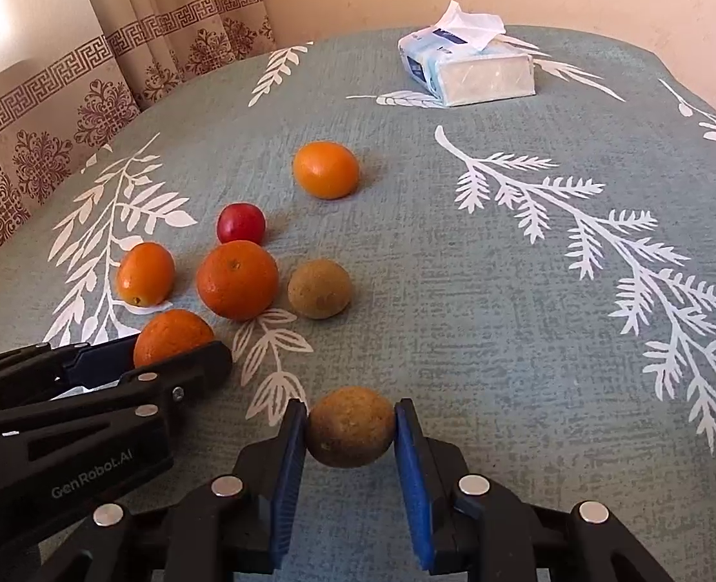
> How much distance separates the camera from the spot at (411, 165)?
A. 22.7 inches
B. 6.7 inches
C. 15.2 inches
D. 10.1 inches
D
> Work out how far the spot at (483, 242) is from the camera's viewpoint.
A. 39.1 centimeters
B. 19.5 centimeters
B
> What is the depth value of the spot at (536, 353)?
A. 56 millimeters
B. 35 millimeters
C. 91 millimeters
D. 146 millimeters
D
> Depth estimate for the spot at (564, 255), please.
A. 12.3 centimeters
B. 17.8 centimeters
B
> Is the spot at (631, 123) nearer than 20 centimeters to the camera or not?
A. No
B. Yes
A
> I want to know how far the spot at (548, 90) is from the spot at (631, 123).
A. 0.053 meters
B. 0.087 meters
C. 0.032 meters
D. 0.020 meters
B
